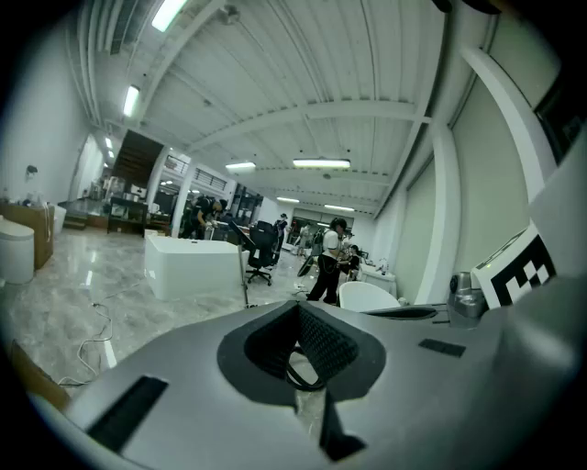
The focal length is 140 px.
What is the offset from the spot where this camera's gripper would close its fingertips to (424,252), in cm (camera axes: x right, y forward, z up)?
(158.9, 124.4, -19.5)

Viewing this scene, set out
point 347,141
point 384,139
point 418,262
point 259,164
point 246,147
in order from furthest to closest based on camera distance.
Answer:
point 259,164 → point 246,147 → point 347,141 → point 384,139 → point 418,262

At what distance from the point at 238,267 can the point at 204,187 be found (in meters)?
4.25

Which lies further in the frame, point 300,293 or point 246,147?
point 246,147

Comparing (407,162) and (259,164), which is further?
(259,164)

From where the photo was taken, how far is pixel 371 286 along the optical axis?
4.973ft

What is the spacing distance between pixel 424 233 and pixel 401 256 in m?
0.80

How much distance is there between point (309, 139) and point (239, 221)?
3.90 meters

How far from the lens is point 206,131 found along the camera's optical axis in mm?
2530

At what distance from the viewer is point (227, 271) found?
1.92m

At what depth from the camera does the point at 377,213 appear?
4251mm

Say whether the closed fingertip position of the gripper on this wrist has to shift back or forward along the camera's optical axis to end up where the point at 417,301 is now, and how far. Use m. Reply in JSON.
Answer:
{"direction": "forward", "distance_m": 0.809}

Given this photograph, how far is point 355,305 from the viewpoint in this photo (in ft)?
4.53

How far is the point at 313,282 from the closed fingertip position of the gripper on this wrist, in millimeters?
3482

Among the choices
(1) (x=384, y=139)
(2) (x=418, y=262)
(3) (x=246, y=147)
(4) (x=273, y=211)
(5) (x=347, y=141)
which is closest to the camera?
(2) (x=418, y=262)

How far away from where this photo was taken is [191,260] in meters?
1.36

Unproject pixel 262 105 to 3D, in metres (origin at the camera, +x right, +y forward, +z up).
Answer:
(-0.514, 1.682, 1.999)

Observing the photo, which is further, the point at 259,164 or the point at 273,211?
the point at 273,211

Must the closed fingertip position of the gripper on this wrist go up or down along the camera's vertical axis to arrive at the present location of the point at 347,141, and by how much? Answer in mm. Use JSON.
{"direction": "up", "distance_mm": 1686}

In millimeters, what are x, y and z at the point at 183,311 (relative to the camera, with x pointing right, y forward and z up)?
(-1157, 1093, -817)

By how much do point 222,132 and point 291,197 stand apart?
3000 millimetres

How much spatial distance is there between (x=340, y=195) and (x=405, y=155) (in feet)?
9.46

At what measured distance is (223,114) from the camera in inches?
75.79

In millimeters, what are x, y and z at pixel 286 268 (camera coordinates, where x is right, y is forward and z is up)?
(-270, 4047, -1060)

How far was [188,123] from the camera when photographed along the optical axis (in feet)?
7.14

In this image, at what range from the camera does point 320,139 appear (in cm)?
229.5

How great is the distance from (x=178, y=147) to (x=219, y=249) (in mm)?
3748
